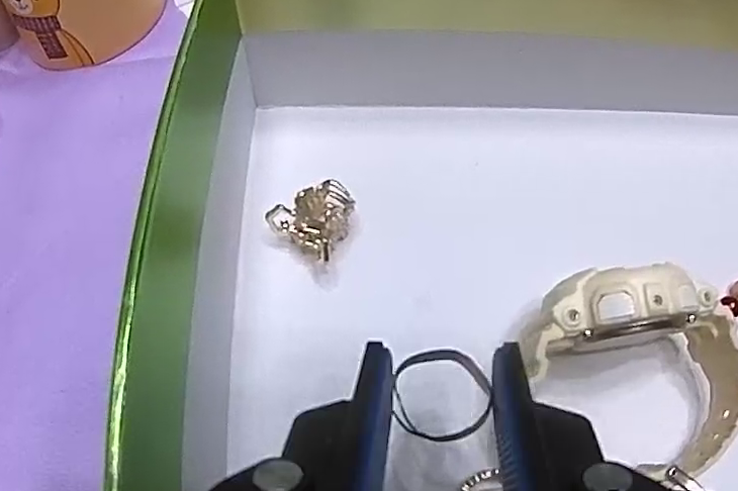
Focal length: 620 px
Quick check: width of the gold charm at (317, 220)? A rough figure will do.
2 centimeters.

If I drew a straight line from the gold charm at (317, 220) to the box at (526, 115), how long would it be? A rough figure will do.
9 centimeters.

